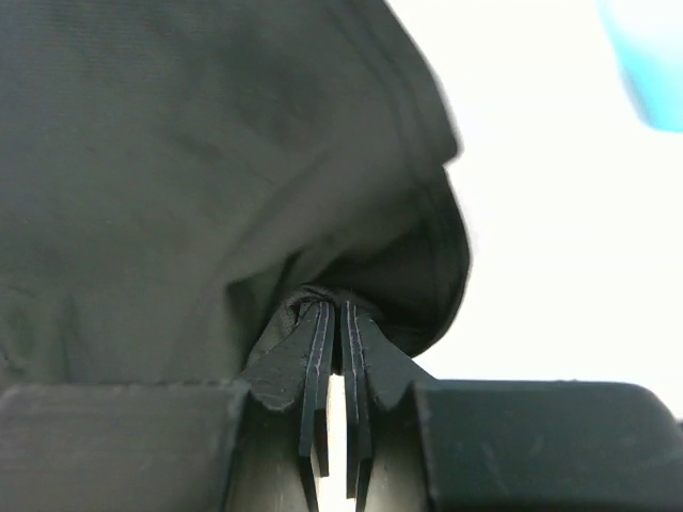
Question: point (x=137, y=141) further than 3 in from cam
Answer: Yep.

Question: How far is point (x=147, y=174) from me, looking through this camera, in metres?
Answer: Estimated at 0.150 m.

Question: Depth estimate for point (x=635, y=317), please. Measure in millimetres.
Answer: About 161 mm from the camera.

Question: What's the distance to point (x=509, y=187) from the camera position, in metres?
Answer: Looks like 0.154 m.

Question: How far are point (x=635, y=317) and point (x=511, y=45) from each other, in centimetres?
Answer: Roughly 11.3 cm.

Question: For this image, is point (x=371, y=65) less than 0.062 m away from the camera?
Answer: Nope.

